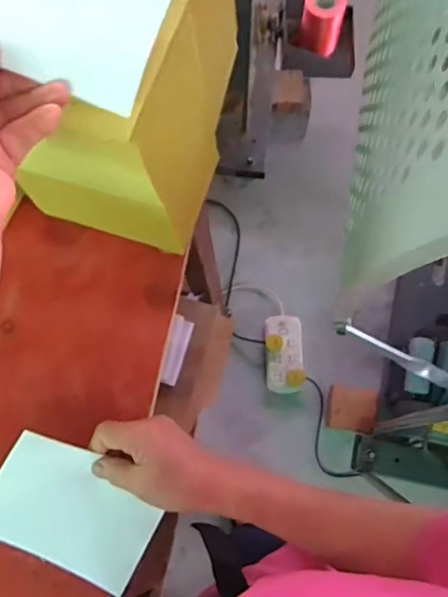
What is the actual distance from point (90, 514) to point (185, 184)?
314 mm

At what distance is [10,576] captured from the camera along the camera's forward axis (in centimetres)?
46.3

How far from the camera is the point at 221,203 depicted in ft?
4.827

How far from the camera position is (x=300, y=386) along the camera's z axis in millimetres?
1351

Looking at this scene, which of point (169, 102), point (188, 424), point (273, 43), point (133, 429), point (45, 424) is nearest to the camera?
point (169, 102)

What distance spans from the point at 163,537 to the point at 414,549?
66.4 centimetres

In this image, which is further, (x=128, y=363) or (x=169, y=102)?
(x=128, y=363)

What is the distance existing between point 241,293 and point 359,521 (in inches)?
41.20

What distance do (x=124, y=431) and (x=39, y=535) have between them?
0.123 meters

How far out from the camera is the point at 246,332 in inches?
54.94

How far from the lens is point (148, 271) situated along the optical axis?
53.2 centimetres

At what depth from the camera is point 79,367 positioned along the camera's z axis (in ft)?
1.707

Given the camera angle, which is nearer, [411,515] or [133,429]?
[411,515]

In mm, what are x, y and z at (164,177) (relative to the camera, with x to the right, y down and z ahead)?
(-48, -97, 418)

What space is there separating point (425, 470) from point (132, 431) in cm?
87.0

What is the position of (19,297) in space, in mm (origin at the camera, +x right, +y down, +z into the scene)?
(-214, -1, 537)

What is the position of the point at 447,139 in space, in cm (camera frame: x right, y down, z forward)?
(12.6, -9.0, 29.3)

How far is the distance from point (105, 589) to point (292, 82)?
4.211 feet

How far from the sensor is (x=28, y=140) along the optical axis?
322mm

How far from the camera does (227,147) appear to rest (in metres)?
1.316

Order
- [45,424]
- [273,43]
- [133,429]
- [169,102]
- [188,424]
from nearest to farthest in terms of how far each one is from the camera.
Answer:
[169,102] → [133,429] → [45,424] → [188,424] → [273,43]

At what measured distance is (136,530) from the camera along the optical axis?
0.465 metres

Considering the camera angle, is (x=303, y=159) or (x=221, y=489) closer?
(x=221, y=489)
